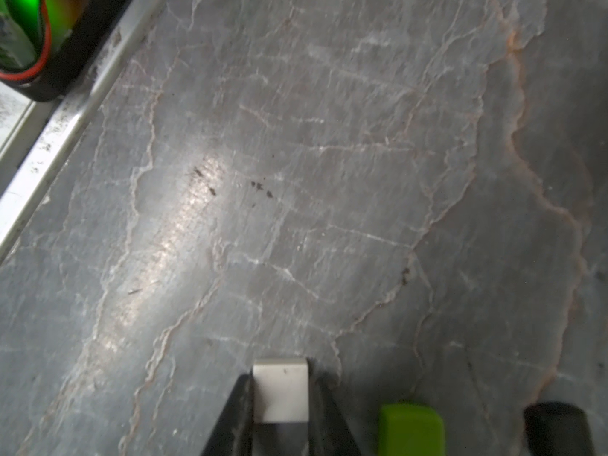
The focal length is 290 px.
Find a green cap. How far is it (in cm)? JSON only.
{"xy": [411, 439], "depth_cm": 8.8}
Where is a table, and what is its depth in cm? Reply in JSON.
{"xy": [289, 191], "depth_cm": 10.2}
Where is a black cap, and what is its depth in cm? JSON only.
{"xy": [557, 432], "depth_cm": 8.9}
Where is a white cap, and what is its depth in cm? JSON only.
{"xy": [280, 397], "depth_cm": 9.0}
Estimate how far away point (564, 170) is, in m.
0.101
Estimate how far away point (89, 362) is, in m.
0.098
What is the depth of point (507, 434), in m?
0.095
